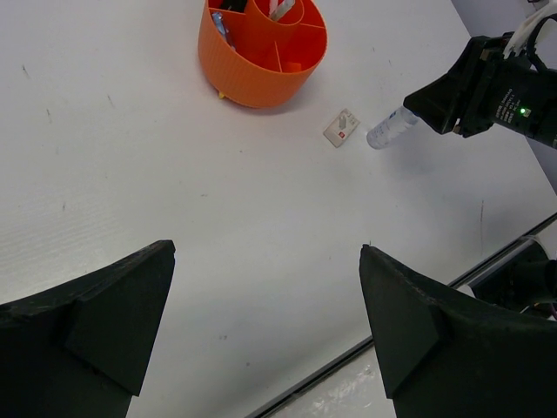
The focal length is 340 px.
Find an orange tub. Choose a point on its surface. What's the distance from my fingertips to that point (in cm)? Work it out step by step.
Where the fingertips would meet: at (264, 250), depth ≈ 14.9 cm
Orange tub: at (253, 73), depth ≈ 37.4 cm
Ahead = object depth − fingertip depth = 37.4 − 14.9 = 22.5 cm
Right of the fingertips ≈ -2.1 cm
Down from the fingertips ≈ -16.8 cm
Total distance = √(ahead² + right² + down²) = √(22.5² + (-2.1)² + (-16.8)²) = 28.2 cm
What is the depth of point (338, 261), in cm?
44.6
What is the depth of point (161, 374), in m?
0.335
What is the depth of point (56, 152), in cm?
35.3
